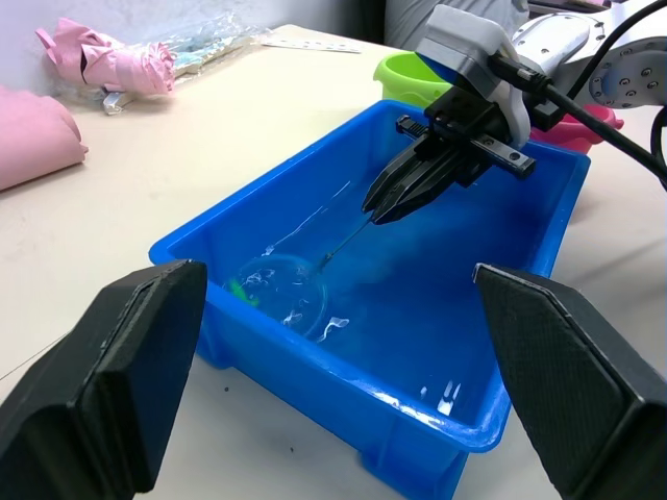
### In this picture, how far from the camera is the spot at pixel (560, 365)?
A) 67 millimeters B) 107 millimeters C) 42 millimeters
A

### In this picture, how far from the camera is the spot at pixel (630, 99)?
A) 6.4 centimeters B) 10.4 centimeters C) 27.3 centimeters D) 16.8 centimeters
C

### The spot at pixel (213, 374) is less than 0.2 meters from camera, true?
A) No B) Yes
A

